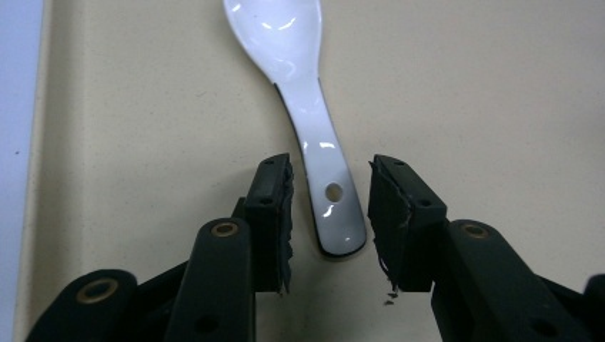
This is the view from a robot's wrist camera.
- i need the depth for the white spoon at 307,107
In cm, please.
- 12.7cm.
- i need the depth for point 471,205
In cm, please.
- 12.4cm.
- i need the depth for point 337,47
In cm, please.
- 15.4cm.
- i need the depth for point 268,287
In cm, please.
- 7.7cm.
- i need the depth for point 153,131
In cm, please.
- 11.8cm.
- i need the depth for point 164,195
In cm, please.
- 10.7cm.
